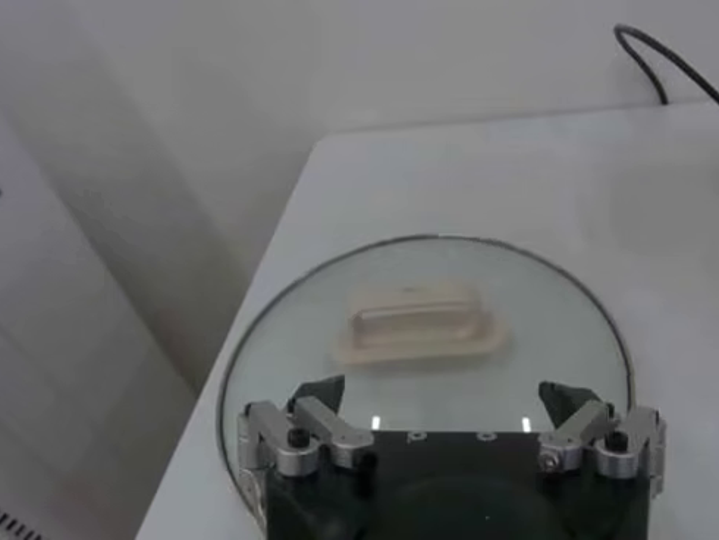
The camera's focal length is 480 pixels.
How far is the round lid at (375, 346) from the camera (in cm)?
35.0
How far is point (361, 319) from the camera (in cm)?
31.5
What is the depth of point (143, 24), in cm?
57.5
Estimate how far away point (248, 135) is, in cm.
66.5
